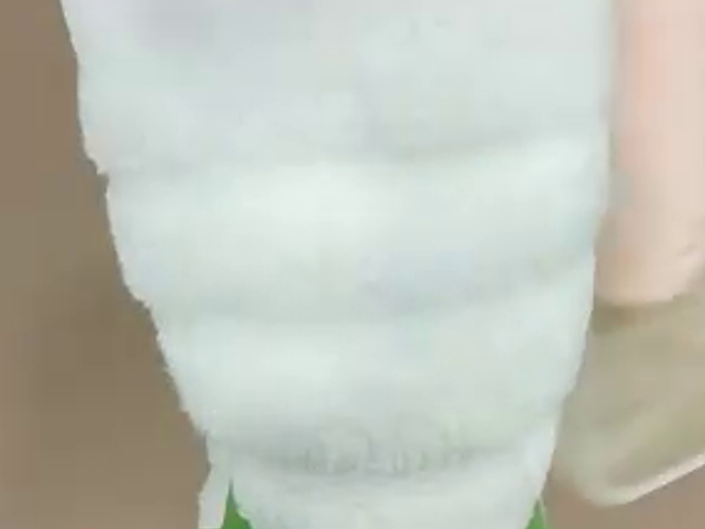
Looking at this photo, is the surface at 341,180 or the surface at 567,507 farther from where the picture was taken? The surface at 567,507
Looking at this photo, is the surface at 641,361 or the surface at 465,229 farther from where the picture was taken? The surface at 641,361
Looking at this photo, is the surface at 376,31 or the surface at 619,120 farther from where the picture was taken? The surface at 619,120
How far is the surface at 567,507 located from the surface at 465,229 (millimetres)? About 465mm
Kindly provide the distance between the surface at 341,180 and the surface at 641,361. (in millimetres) About 359mm
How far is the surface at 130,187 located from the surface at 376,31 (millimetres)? About 35mm
